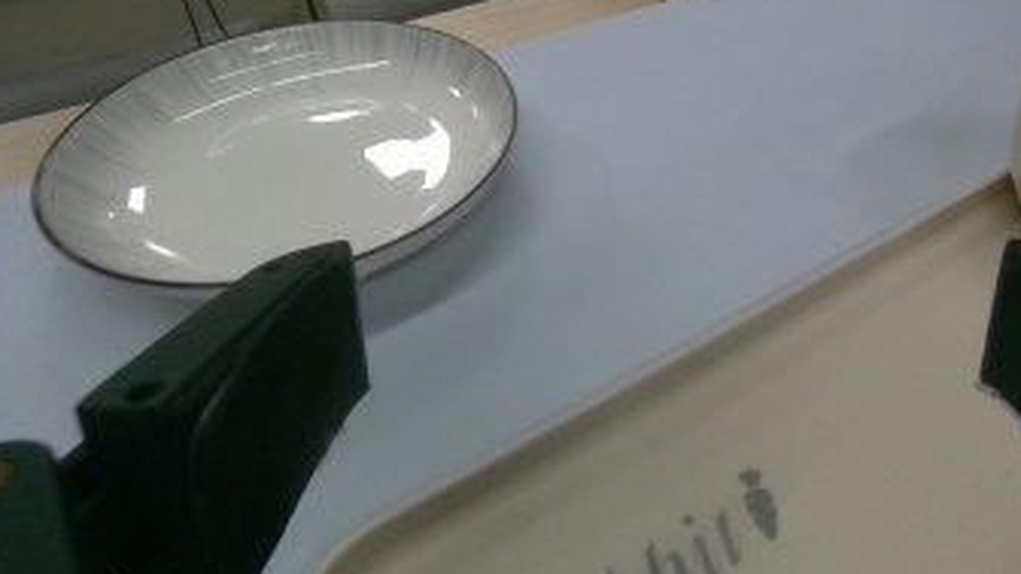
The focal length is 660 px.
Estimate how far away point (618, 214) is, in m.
0.278
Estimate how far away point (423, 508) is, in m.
0.175
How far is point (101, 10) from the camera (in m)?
1.119
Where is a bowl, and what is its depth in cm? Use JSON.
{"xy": [320, 132], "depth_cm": 30.7}
